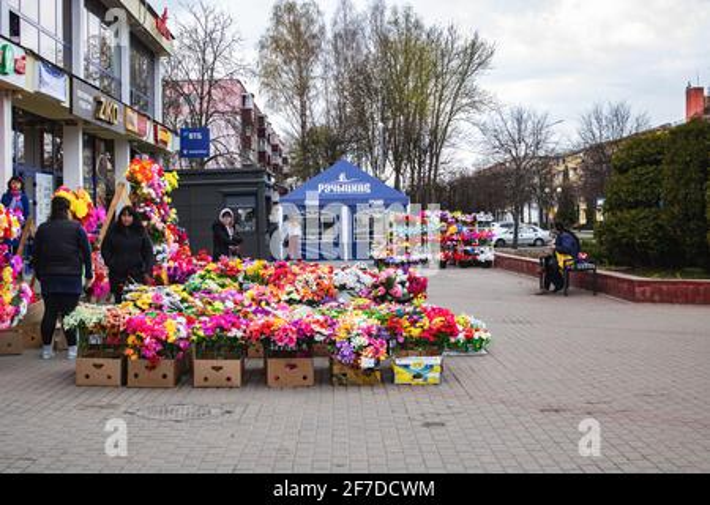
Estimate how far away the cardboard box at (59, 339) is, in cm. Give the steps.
Edge pixels: (56, 327), (62, 351)
Real size ≈ 30.3 cm
Size in the image = sqrt((62 - 56)^2 + (351 - 327)^2) = 25 px
Focal length ≈ 850 px
Depth = focal length * real size / size in the image = 850 * 30.3 / 25 = 1030.2 cm
